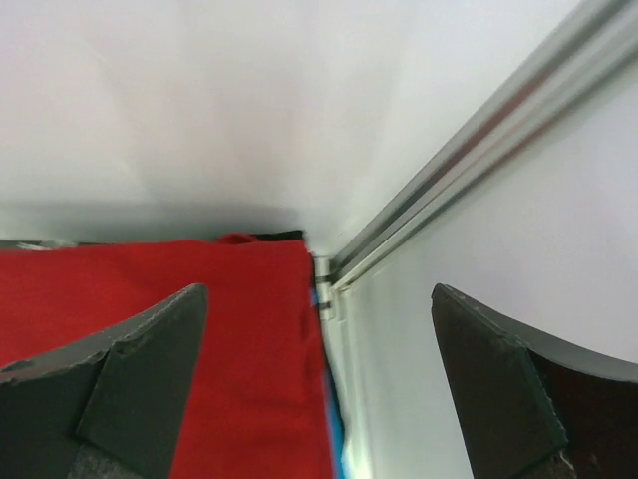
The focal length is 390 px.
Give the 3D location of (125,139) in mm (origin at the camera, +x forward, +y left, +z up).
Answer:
(227, 116, 61)

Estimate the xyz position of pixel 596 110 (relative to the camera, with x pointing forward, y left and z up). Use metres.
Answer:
(0.181, -0.128, 0.063)

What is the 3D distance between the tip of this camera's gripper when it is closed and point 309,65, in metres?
0.111

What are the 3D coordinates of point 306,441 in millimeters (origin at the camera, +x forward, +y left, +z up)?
(252, 11, -128)

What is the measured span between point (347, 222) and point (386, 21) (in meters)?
0.205

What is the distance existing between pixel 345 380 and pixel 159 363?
0.342 m

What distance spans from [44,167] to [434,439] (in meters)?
0.332

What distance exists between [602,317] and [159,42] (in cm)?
23.3

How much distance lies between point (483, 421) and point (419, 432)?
237 mm

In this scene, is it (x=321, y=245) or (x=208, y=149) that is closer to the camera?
(x=208, y=149)

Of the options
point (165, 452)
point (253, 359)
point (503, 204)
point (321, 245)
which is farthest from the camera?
point (321, 245)

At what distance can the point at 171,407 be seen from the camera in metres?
0.115

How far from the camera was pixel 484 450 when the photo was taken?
0.103 meters

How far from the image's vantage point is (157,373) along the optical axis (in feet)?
0.345

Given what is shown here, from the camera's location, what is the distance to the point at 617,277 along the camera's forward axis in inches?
6.73

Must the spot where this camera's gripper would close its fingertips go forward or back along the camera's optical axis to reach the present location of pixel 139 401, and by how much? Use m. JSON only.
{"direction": "back", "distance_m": 0.054}

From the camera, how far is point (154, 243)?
0.860 feet

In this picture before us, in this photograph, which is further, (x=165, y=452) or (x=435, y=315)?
(x=435, y=315)

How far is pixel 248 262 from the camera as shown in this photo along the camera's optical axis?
0.283 metres

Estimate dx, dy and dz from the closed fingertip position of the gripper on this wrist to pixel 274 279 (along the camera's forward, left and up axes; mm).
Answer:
(137, 34, -7)

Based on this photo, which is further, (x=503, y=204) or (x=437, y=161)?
(x=437, y=161)

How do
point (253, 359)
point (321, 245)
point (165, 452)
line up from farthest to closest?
1. point (321, 245)
2. point (253, 359)
3. point (165, 452)

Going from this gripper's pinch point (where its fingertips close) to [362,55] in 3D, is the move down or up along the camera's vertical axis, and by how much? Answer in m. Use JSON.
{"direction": "up", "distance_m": 0.108}

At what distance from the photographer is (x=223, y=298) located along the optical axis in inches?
10.54

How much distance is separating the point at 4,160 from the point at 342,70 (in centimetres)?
21.3

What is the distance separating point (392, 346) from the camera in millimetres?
360

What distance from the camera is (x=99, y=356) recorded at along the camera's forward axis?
0.083m
